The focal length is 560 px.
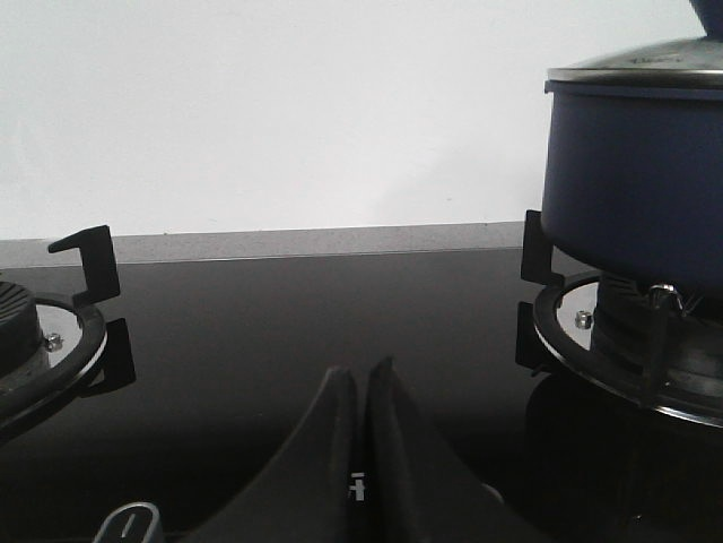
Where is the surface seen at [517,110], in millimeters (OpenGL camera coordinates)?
(151, 134, -541)

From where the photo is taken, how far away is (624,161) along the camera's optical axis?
242 mm

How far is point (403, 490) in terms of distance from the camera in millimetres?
65

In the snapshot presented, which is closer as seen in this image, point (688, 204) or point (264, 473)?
point (264, 473)

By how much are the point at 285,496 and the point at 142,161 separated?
529 millimetres

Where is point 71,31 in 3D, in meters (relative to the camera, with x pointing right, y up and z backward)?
(-0.256, 0.192, -0.496)

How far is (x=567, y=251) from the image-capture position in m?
0.283

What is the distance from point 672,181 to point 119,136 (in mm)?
473

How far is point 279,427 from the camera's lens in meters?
0.264

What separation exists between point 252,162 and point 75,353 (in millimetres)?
275

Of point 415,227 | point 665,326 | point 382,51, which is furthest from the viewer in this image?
point 415,227

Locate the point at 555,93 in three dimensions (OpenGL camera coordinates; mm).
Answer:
(97, 78, -282)

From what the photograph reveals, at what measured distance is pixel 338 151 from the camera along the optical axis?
1.789 feet

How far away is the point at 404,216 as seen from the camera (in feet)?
1.875

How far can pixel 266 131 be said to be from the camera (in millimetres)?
535

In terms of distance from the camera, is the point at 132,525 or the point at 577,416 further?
the point at 577,416

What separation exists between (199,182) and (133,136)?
0.072 meters

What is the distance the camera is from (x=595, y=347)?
0.303 m

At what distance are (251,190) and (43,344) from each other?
0.266 metres

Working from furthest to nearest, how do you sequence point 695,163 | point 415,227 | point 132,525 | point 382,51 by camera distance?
1. point 415,227
2. point 382,51
3. point 695,163
4. point 132,525

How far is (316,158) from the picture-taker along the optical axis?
21.52 inches

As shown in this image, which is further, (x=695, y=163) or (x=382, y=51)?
(x=382, y=51)

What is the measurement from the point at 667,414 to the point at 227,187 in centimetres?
42.5
